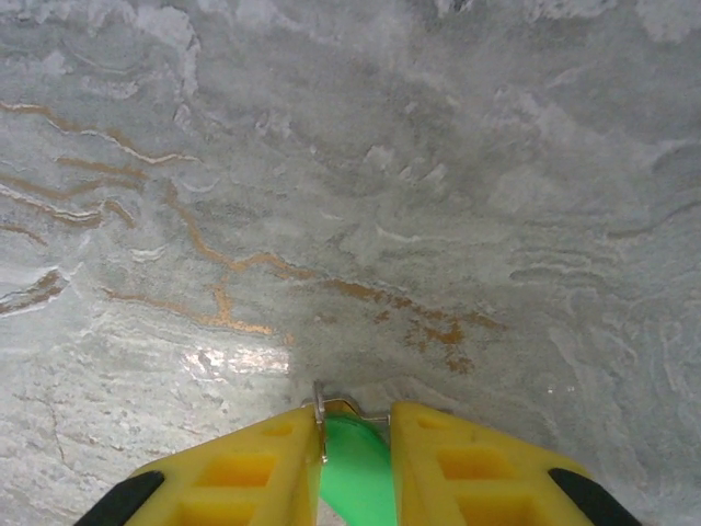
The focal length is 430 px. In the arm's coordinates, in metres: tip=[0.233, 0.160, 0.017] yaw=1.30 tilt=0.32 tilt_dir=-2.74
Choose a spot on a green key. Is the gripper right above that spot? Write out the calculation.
Green key: pixel (356, 477)
Spot straight below the gripper: (359, 418)
Offset right in the image ≈ -0.001 m
Offset up in the image ≈ -0.015 m
Image right, in the arm's axes = (cos(yaw), sin(yaw)) = (cos(1.30), sin(1.30)) = (0.267, 0.964)
Image up, in the arm's axes = (-sin(yaw), cos(yaw)) = (-0.964, 0.267)
Move = offset right × image right + offset up × image up = -0.001 × (0.267, 0.964) + (-0.015) × (-0.964, 0.267) = (0.014, -0.005) m
Goal = tip + move = (0.233, 0.160) + (0.014, -0.005) = (0.247, 0.155) m
Length of the move = √(0.014² + (-0.005)²) = 0.015 m
Lined up (within 0.02 m)? 0.015 < 0.02, so yes
